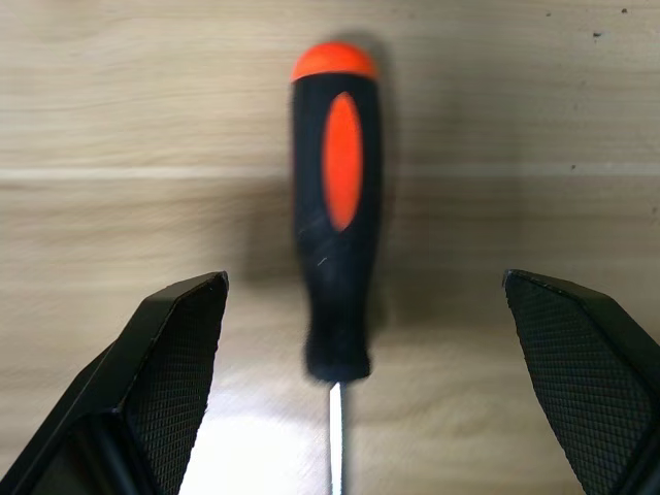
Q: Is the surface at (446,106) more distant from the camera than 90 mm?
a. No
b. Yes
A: b.
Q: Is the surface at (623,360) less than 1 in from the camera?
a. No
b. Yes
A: a.
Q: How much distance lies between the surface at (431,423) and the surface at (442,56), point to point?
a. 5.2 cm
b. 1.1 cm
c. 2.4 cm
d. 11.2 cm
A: d.
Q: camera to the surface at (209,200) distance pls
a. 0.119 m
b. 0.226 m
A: a.
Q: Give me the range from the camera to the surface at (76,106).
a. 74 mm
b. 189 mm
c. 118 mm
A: c.
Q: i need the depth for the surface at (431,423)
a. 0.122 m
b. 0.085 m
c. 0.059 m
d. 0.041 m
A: a.
